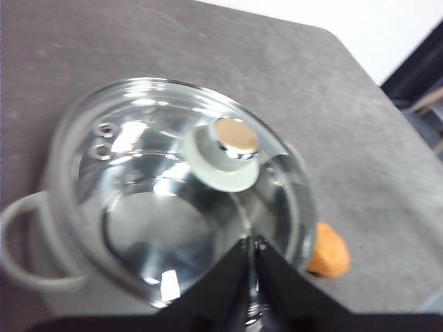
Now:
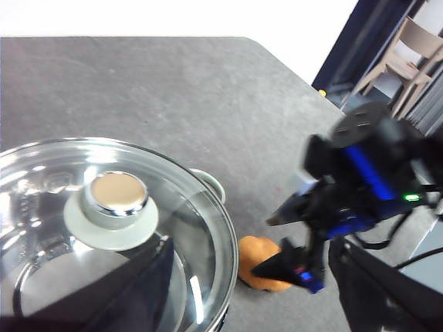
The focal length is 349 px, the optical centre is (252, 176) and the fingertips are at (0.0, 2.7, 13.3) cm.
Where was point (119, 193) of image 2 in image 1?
[236, 137]
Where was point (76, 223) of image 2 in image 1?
[190, 155]
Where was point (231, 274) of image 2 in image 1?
[306, 244]
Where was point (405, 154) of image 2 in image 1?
out of view
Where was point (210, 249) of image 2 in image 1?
[282, 216]
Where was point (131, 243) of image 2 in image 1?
[230, 187]
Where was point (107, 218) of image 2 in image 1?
[220, 156]
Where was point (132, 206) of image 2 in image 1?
[244, 152]
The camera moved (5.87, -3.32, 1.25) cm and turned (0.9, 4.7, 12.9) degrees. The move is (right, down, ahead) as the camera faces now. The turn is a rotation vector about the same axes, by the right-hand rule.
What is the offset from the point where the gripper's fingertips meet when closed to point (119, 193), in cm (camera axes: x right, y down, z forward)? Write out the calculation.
In image 1: (236, 137)
Lens distortion: small
Corrected for the turn = (236, 137) rotated by (-0.9, -4.7, -12.9) degrees = (200, 150)
Disparity in x = 200 - 119 = 81 px
Pixels from centre = 200 - 252 = -52 px
Depth = (focal length × move right - pixels from centre × move ahead) / disparity = (349 × 5.87 - (-52) × 1.25) / 81 = (2048.63 - (-65)) / 81 = 2113.63 / 81 = 26.1 cm
Right of the camera = (x - centre x) × depth / focal length = (119 - 252) × 26.1 / 349 = -9.9 cm
Down from the camera = (y - centre y) × depth / focal length = (193 - 176) × 26.1 / 349 = 1.3 cm
Offset = (right, down, depth) - fingertips = (-9.9, 1.3, 26.1) - (0.0, 2.7, 13.3) = (-9.9, -1.4, 12.8) cm
If I closed now, would that point be between the fingertips? no
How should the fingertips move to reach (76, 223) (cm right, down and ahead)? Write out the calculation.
In image 1: (190, 155)
Lens distortion: small
Corrected for the turn = (190, 155) rotated by (-0.9, -4.7, -12.9) degrees = (158, 178)
Disparity in x = 158 - 76 = 82 px
Pixels from centre = 158 - 252 = -94 px
Depth = (focal length × move right - pixels from centre × move ahead) / disparity = (349 × 5.87 - (-94) × 1.25) / 82 = (2048.63 - (-117.5)) / 82 = 2166.13 / 82 = 26.4 cm
Right of the camera = (x - centre x) × depth / focal length = (76 - 252) × 26.4 / 349 = -13.3 cm
Down from the camera = (y - centre y) × depth / focal length = (223 - 176) × 26.4 / 349 = 3.6 cm
Offset = (right, down, depth) - fingertips = (-13.3, 3.6, 26.4) - (0.0, 2.7, 13.3) = (-13.3, 0.9, 13.1) cm
If I closed now, would that point be between the fingertips? no
